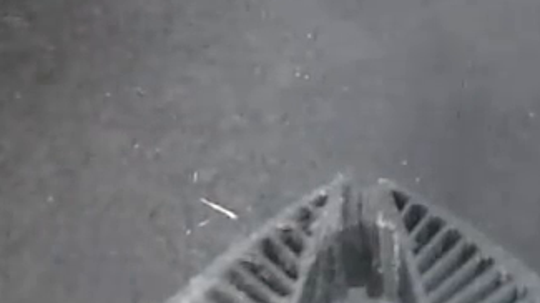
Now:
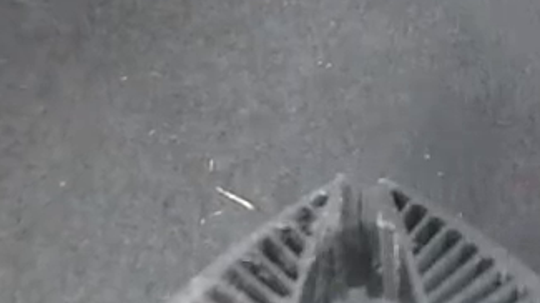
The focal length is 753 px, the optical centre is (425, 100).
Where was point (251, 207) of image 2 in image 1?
[235, 217]
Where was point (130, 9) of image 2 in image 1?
[112, 26]
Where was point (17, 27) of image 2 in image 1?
[2, 47]
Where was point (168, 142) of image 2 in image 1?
[152, 155]
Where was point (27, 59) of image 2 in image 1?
[12, 77]
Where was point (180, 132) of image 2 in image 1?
[163, 145]
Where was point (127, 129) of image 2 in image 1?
[111, 143]
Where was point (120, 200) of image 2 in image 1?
[106, 213]
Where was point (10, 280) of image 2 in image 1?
[1, 294]
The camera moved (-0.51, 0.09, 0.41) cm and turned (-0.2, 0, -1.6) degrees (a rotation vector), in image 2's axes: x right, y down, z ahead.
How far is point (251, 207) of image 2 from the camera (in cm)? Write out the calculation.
In image 1: (235, 217)
Lens distortion: small
Corrected for the turn = (235, 217) rotated by (0.2, 0, 1.6) degrees = (232, 209)
Shift in x = 232 - 251 = -19 px
Pixels from centre = 232 - 425 = -193 px
Depth = (focal length × move right - pixels from centre × move ahead) / shift = (753 × (-0.51) - (-193) × 0.41) / (-19) = (-384.03 - (-79.13)) / (-19) = -304.9 / (-19) = 16.0 cm
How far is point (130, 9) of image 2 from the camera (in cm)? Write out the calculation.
In image 1: (112, 26)
Lens distortion: small
Corrected for the turn = (112, 26) rotated by (0.2, 0, 1.6) degrees = (114, 15)
Shift in x = 114 - 130 = -16 px
Pixels from centre = 114 - 425 = -311 px
Depth = (focal length × move right - pixels from centre × move ahead) / shift = (753 × (-0.51) - (-311) × 0.41) / (-16) = (-384.03 - (-127.51)) / (-16) = -256.52 / (-16) = 16.0 cm
